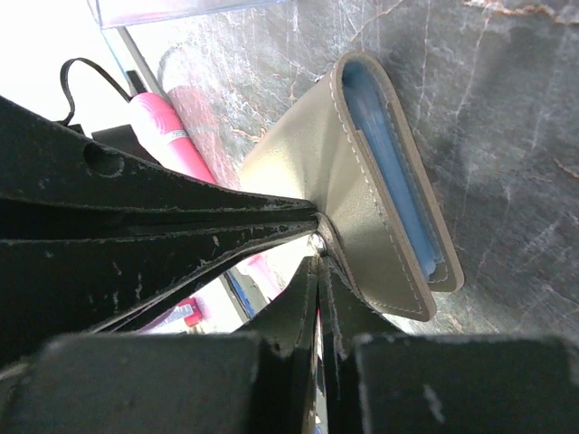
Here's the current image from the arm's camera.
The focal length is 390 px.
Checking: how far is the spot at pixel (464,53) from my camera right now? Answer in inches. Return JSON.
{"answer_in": 3.3}
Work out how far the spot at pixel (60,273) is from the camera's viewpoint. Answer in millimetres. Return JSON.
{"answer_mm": 73}
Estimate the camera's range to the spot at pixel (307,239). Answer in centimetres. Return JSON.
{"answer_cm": 16.6}
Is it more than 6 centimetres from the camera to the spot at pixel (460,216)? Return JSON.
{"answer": true}
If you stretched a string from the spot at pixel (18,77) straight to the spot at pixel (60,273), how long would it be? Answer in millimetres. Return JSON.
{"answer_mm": 703}
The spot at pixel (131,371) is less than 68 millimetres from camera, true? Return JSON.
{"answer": true}
